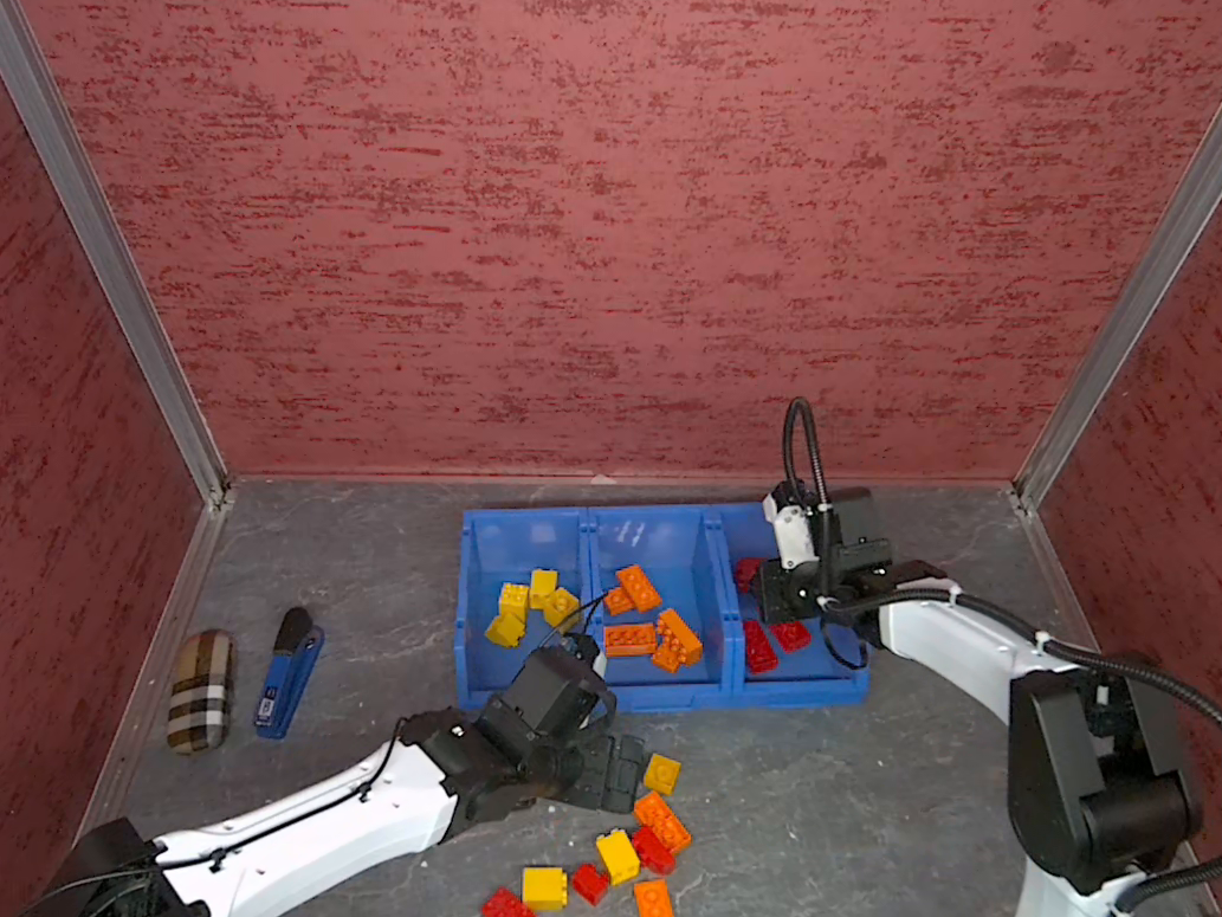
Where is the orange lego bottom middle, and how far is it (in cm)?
(655, 905), 85.7 cm
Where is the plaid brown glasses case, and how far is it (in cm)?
(204, 667), 100.1 cm
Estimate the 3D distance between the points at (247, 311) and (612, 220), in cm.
46.8
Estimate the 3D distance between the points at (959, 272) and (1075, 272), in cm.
13.7
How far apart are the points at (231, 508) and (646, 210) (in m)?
0.718
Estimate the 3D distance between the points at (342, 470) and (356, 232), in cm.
40.1
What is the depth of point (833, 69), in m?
0.829
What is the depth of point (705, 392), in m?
1.146
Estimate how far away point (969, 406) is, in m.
1.163
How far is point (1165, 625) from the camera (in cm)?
99.2
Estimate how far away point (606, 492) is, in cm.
122.9
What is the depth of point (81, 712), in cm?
96.9
